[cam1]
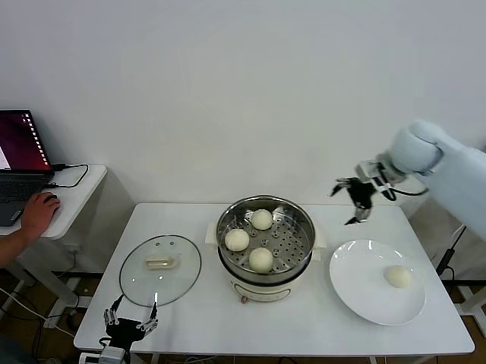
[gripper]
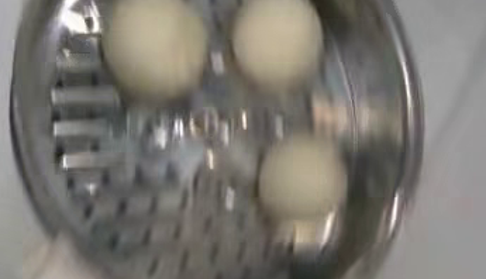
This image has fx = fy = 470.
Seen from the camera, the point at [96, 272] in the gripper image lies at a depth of 26.1 cm.
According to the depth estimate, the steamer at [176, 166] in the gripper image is 35.3 cm from the camera.
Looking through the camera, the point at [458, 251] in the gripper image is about 61.4 cm away.
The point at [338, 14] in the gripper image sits 40.6 cm from the camera.
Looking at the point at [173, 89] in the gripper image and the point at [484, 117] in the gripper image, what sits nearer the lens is the point at [173, 89] in the gripper image.
